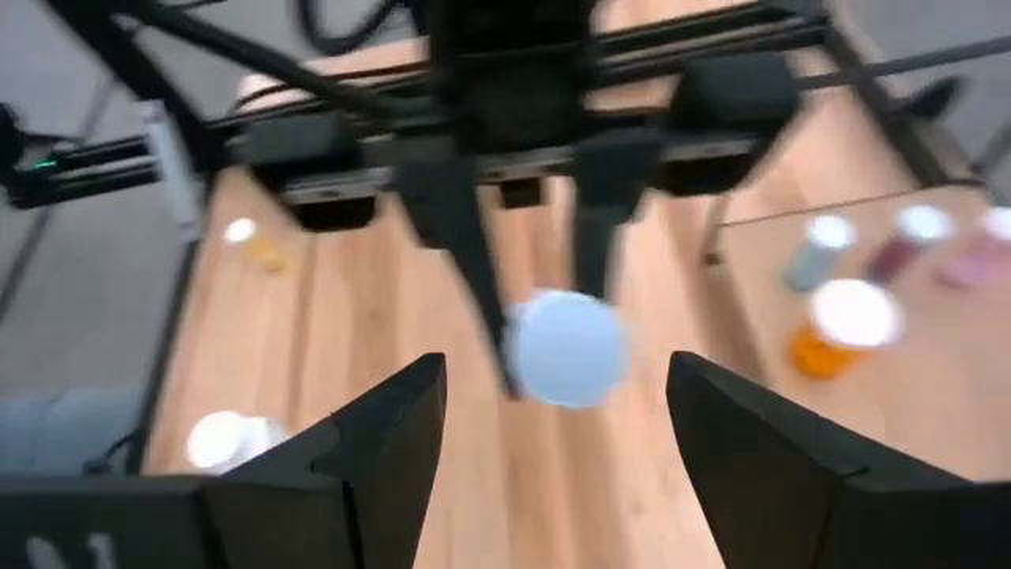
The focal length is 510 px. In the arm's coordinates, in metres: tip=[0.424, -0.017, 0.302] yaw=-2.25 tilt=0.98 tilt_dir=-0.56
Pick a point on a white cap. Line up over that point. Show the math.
White cap: at (567, 348)
Where the gripper would land: (562, 382)
Gap right in the image ≈ 0.002 m
Gap up in the image ≈ 0.007 m
Image right, in the arm's axes = (cos(yaw), sin(yaw)) = (cos(-2.25), sin(-2.25)) = (-0.628, -0.778)
Image up, in the arm's axes = (-sin(yaw), cos(yaw)) = (0.778, -0.628)
Move = gap right × image right + gap up × image up = 0.002 × (-0.628, -0.778) + 0.007 × (0.778, -0.628) = (0.004, -0.006) m
Goal = tip + move = (0.424, -0.017) + (0.004, -0.006) = (0.428, -0.023) m
Length of the move = √(0.004² + (-0.006)²) = 0.007 m
Lined up to begin with (within 0.02 m)? 0.007 < 0.02, so yes
